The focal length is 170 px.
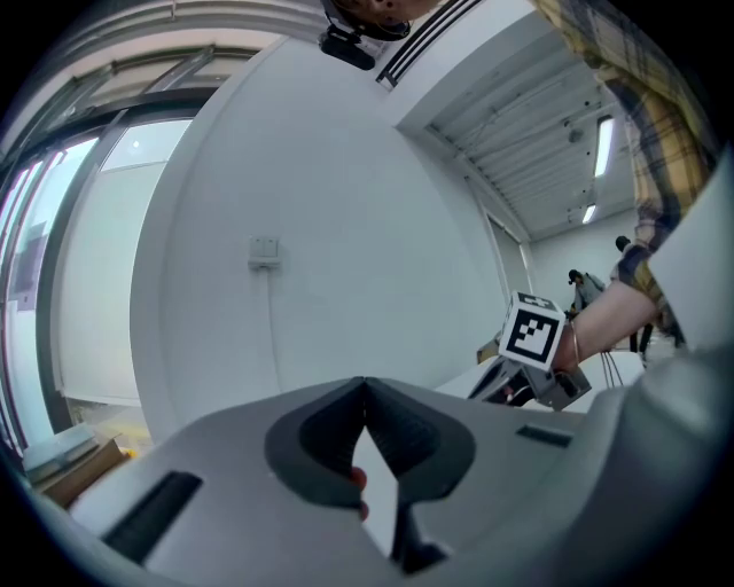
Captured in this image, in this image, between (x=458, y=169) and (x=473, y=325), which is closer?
(x=473, y=325)

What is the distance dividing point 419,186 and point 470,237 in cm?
63.5

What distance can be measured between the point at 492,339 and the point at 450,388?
923mm

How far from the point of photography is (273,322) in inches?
17.34

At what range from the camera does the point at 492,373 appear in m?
0.23

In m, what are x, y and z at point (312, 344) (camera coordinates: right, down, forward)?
(-0.159, 0.154, 0.482)

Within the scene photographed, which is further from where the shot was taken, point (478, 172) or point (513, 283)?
point (513, 283)

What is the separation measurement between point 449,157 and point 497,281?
1.40 m

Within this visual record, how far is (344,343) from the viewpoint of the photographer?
533 millimetres

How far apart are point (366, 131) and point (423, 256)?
2.960 ft

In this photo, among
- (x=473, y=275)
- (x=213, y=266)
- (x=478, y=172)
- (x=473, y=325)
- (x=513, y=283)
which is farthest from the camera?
(x=513, y=283)

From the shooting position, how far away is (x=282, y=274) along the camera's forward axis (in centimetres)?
48.0

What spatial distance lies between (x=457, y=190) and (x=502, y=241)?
82.92 inches

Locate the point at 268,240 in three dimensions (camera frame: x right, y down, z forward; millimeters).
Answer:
(-279, -148, 444)

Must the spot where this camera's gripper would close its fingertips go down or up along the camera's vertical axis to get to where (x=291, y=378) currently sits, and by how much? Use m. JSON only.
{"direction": "down", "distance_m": 0.189}

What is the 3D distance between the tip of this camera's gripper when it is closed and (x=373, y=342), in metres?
0.49

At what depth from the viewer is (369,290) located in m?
0.63

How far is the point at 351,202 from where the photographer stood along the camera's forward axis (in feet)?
2.20

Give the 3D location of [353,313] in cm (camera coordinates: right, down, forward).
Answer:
(-4.4, 7.3, 57.4)

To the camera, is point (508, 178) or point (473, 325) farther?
point (508, 178)

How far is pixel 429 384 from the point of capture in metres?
0.70

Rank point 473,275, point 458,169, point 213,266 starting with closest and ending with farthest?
point 213,266 → point 473,275 → point 458,169

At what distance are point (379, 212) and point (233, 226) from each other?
580mm

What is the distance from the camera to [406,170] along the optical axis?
0.98 m

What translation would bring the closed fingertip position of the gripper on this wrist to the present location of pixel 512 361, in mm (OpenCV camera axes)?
(196, 45, 82)

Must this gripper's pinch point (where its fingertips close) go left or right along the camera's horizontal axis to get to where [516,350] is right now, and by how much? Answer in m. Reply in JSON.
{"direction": "right", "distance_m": 0.183}

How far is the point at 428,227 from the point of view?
939 mm
